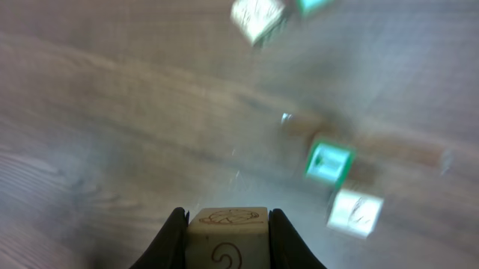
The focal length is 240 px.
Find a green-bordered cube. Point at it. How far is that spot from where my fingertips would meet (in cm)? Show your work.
Where the fingertips would meet: at (236, 222), depth ≈ 9.5 cm
Green-bordered cube: at (331, 157), depth ≈ 18.0 cm
Forward = object depth - fingertip depth = 18.0 - 9.5 = 8.5 cm
Right of the fingertips ≈ 7.1 cm
Down from the fingertips ≈ -1.7 cm
Distance = sqrt(forward^2 + right^2 + down^2) = sqrt(8.5^2 + 7.1^2 + (-1.7)^2) = 11.2 cm
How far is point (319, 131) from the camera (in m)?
0.210
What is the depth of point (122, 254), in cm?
31.6
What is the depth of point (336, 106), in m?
0.202
